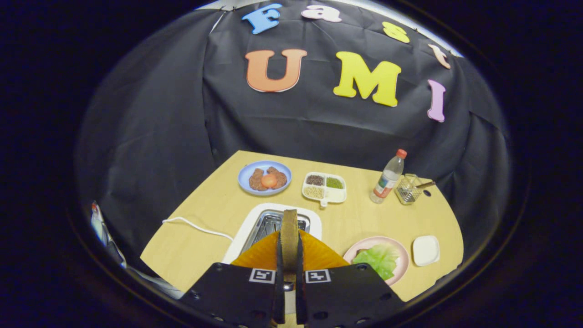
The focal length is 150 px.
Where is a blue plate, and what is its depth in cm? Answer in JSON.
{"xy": [246, 172], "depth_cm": 56.4}
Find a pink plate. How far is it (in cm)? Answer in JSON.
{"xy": [369, 242], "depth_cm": 30.6}
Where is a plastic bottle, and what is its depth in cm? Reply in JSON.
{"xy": [393, 169], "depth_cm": 39.3}
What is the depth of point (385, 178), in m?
0.423
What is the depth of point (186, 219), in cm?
31.8
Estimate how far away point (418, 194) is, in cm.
41.4
